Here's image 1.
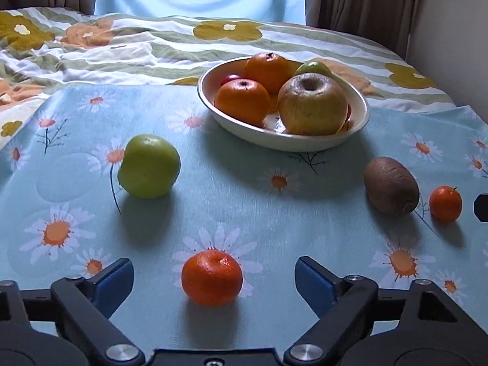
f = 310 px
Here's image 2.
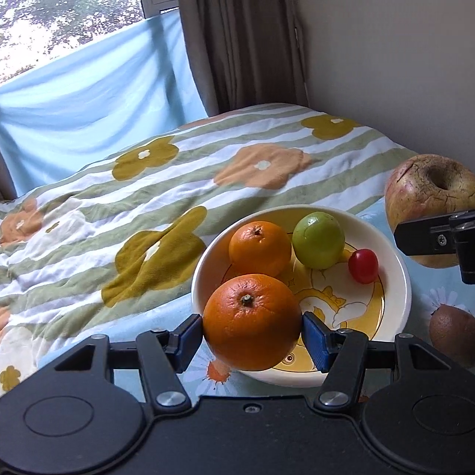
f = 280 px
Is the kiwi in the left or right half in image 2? Right
